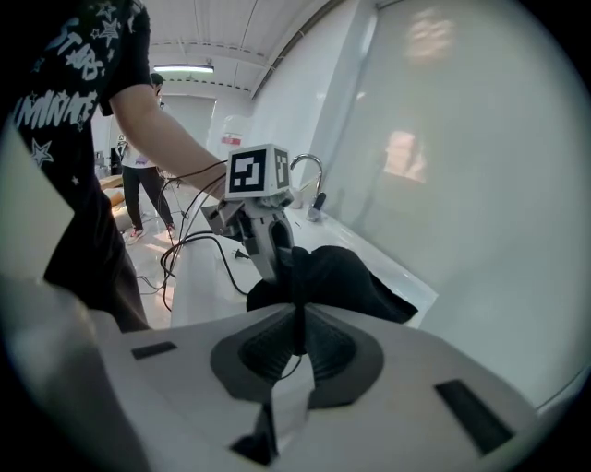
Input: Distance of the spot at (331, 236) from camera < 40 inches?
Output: yes
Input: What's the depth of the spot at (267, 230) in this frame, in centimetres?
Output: 19.3 centimetres
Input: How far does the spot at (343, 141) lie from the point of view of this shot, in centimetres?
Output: 63.7 centimetres
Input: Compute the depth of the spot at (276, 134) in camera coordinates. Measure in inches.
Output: 40.7 inches
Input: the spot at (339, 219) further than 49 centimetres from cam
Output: yes
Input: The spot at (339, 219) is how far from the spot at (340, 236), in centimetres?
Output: 19.6 centimetres
